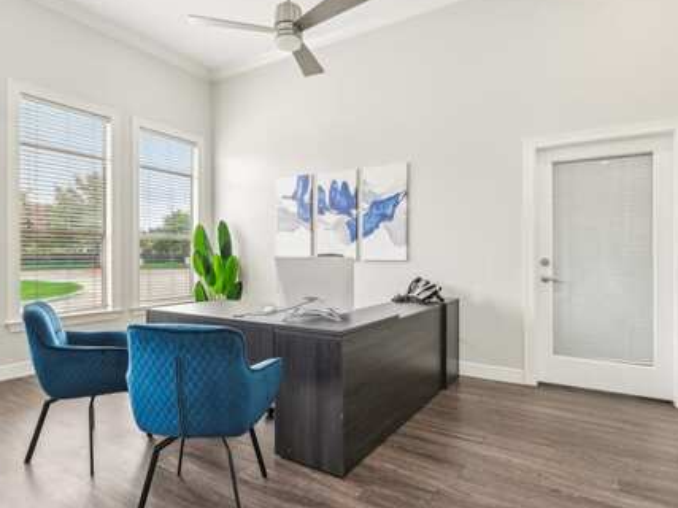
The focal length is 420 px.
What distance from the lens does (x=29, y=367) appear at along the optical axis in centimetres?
376

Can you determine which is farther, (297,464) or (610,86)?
(610,86)

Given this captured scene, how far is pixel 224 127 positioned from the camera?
5.62 m

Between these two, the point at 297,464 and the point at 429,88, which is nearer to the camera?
the point at 297,464

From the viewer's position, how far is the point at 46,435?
250 centimetres

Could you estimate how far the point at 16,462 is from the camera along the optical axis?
85.4 inches

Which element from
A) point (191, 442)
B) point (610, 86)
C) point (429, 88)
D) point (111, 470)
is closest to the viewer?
point (111, 470)

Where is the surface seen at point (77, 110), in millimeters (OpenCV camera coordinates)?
(-2708, -1479, 4169)

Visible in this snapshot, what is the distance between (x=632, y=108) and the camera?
3.39 metres

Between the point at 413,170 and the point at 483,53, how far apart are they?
1202mm

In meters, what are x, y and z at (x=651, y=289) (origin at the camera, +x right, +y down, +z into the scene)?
(2.41, 0.28, 3.41)

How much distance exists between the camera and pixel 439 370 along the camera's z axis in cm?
356

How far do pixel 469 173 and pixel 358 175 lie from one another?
3.77 feet

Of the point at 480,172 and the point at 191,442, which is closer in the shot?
the point at 191,442

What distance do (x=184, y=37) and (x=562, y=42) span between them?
3889mm

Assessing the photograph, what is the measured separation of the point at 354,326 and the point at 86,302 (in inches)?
137

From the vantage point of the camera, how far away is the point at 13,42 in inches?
144

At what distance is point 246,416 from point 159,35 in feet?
15.4

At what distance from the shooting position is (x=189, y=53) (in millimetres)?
5149

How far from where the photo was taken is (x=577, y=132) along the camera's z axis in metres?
3.55

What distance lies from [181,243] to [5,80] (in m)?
2.49

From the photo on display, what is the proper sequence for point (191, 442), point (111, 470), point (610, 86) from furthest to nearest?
point (610, 86) > point (191, 442) > point (111, 470)

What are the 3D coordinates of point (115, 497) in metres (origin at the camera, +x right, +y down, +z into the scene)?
(-1.05, 1.13, 1.89)
